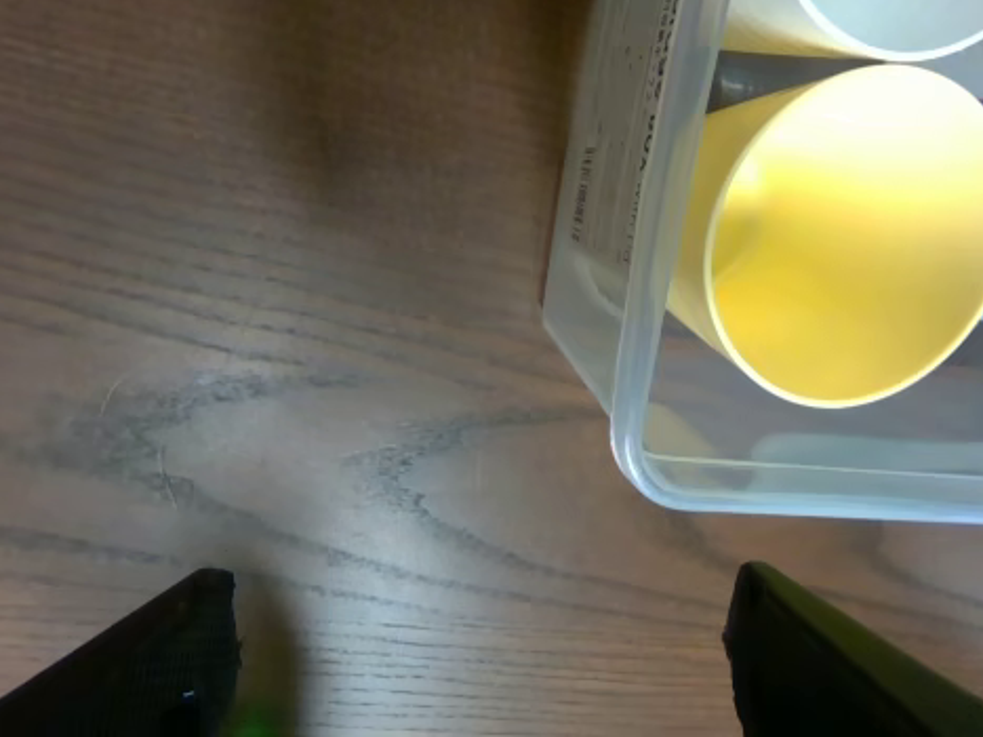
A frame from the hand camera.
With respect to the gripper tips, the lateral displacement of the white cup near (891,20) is 8.9 cm right.
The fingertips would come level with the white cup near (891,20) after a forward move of 8.7 cm.
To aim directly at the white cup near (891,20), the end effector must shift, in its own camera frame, up.
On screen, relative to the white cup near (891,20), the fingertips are lower.
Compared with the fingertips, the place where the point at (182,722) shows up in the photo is lower.
